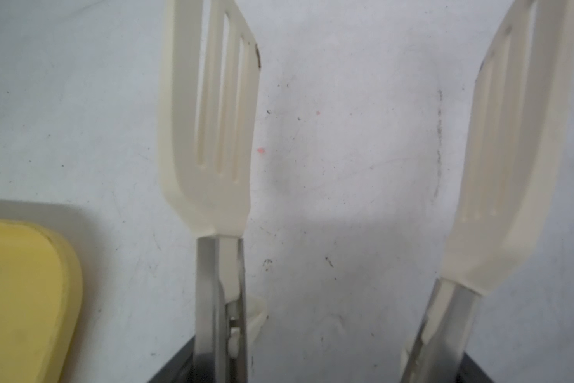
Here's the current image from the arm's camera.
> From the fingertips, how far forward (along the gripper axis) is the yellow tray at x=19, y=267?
28 millimetres.
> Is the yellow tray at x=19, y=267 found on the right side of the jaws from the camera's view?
No.
